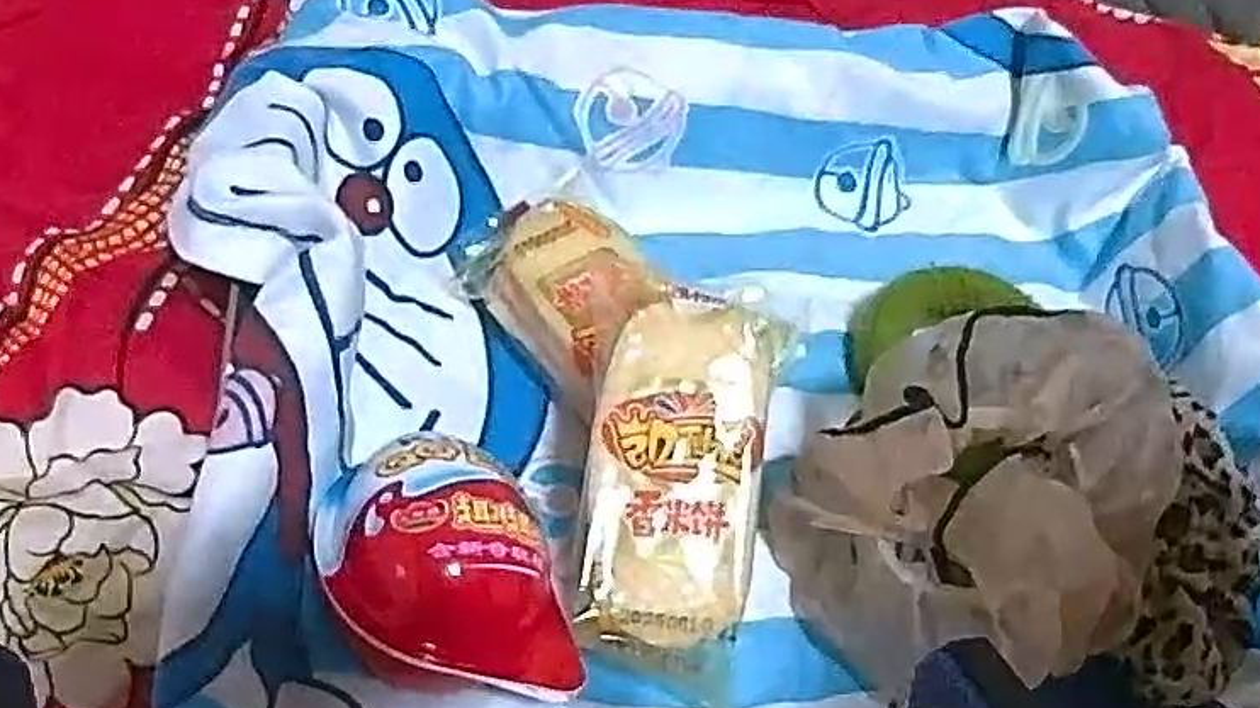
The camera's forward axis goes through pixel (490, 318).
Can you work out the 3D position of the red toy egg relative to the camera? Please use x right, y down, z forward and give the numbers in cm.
(-0.5, 4.7, 20.2)

